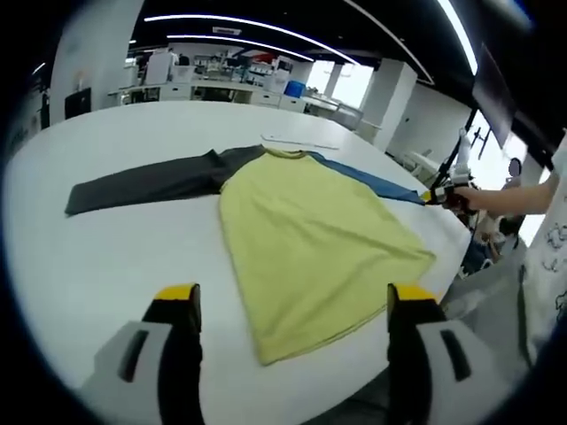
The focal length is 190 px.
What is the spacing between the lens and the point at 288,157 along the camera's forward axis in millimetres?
453

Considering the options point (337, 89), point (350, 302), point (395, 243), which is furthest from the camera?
point (337, 89)

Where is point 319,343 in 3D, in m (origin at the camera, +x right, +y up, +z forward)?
(0.027, -0.137, 0.151)

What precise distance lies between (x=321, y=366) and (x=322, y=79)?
765.6cm

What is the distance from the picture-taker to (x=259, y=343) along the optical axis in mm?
137

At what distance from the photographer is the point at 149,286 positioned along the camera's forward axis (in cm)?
13.8

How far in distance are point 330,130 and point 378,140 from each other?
401.6 centimetres

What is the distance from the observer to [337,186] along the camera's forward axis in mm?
412

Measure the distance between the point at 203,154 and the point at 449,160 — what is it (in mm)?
1186

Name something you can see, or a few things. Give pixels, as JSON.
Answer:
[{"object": "white table", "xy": [133, 257]}]

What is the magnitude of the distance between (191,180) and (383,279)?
0.340 meters

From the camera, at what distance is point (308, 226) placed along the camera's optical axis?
0.277 meters

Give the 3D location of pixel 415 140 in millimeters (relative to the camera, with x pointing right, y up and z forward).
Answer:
(3418, 1851, 4096)

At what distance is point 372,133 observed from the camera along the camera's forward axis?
3762 millimetres

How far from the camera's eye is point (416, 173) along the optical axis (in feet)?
6.964

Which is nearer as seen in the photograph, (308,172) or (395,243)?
(395,243)

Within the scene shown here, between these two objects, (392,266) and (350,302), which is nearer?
(350,302)

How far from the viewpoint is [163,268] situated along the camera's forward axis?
16.0cm
